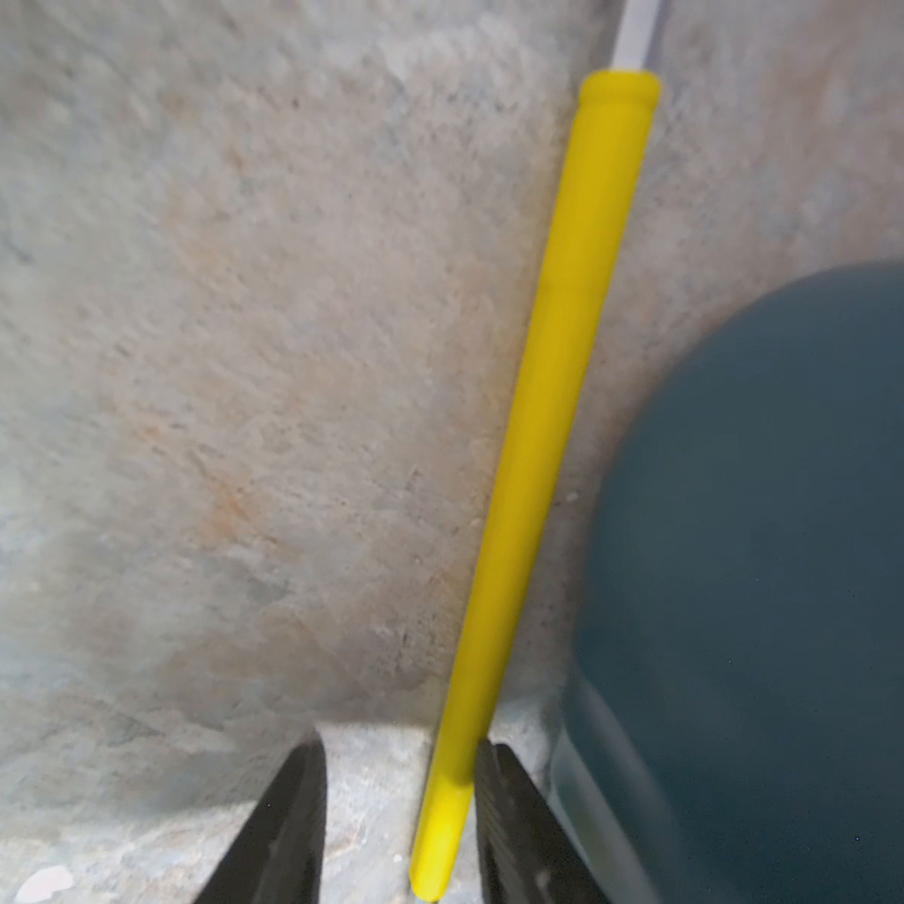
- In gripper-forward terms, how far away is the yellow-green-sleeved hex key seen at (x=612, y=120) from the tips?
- 6 millimeters
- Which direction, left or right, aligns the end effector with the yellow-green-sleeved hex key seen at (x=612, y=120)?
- Right
